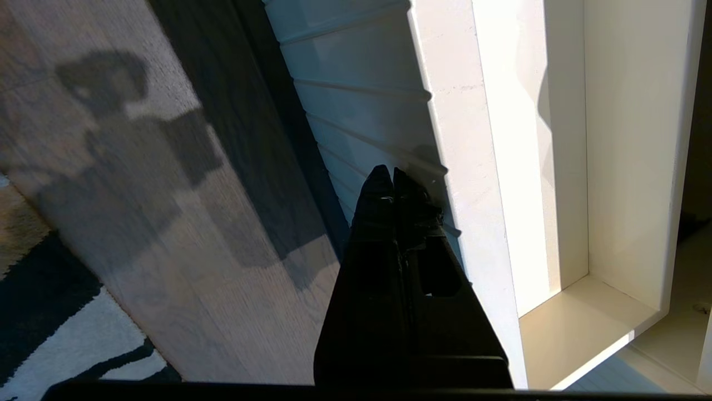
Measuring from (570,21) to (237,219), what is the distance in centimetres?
43.6

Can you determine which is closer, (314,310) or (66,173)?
(66,173)

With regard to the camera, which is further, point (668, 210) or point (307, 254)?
point (307, 254)

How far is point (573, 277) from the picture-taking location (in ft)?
1.140

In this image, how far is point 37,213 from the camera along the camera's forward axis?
1.332ft

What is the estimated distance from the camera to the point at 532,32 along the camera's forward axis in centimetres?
23.5

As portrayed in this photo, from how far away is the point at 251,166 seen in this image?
1.607 ft

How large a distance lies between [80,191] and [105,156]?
0.050m

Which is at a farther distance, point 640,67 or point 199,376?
point 199,376

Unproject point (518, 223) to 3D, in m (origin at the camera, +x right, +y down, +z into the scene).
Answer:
(0.134, 0.018, 0.294)

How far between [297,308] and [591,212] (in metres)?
0.447

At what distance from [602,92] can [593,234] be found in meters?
0.135

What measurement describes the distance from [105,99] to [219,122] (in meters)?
0.123

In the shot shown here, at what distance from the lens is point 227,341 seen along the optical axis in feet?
1.820

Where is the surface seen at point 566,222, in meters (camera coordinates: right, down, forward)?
(0.187, 0.019, 0.316)

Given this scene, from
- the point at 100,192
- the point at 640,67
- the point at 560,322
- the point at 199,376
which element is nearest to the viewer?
the point at 640,67

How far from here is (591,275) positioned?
351 mm

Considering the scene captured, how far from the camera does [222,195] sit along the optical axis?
0.486 metres

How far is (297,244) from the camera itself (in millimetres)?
556

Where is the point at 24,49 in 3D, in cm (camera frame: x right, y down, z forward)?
(-33.7, -15.4, 36.2)

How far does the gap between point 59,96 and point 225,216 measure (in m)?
0.224

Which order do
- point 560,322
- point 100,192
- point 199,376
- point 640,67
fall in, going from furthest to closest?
point 199,376 → point 100,192 → point 560,322 → point 640,67

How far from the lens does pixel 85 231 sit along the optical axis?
43.1 centimetres
